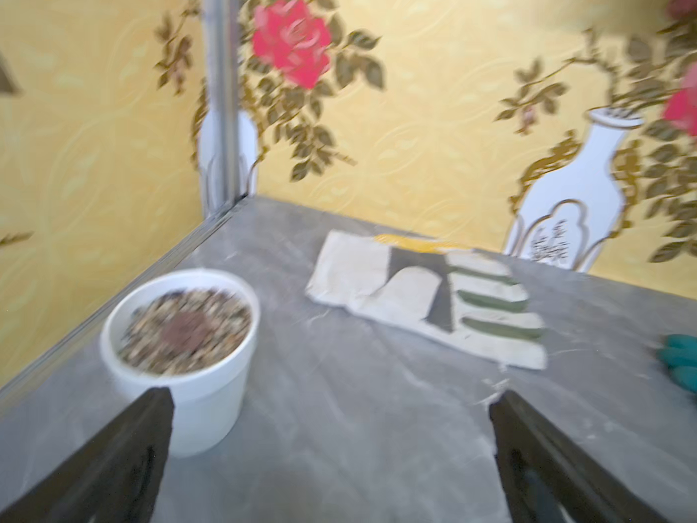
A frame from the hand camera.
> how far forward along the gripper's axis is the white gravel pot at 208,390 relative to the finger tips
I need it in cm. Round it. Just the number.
7
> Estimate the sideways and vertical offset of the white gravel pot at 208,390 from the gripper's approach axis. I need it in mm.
left: 67 / down: 82
